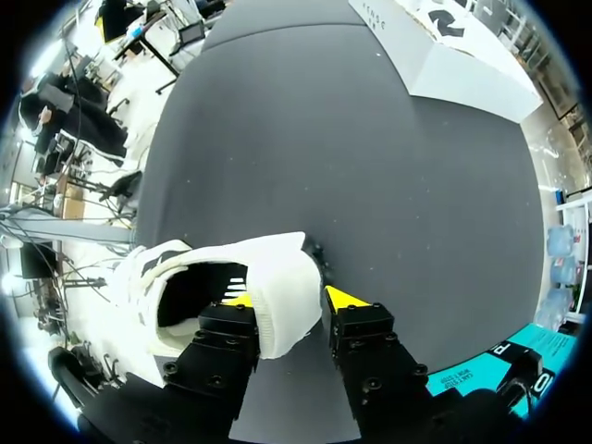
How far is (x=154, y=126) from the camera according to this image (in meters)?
1.269

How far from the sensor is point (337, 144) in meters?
0.198

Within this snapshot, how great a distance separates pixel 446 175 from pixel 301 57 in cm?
26.0

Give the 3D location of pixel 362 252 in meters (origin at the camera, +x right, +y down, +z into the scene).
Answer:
(0.062, 0.033, 0.180)

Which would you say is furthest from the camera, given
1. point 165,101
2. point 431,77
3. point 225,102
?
point 165,101

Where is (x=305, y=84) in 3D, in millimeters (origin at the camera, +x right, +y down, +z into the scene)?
(11, -175, 215)

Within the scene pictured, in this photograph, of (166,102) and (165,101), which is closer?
(166,102)

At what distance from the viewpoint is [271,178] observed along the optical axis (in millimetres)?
204

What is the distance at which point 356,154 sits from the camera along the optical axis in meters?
0.193

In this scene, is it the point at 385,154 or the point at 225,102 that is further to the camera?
the point at 225,102

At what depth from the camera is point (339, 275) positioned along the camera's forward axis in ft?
0.594

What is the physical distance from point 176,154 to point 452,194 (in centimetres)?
36.2

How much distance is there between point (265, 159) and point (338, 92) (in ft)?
0.419

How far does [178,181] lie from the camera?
0.225 m

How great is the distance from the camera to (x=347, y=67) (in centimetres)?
21.0

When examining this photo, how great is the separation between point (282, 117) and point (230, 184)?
0.331ft

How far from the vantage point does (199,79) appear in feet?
0.834

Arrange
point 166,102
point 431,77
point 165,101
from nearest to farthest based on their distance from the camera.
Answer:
1. point 431,77
2. point 166,102
3. point 165,101

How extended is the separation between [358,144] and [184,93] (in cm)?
30.9

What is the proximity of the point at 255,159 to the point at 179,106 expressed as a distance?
0.661ft

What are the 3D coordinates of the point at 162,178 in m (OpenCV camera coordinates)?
(-0.197, -0.057, 0.232)

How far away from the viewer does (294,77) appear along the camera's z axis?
0.720 feet

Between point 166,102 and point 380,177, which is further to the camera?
point 166,102
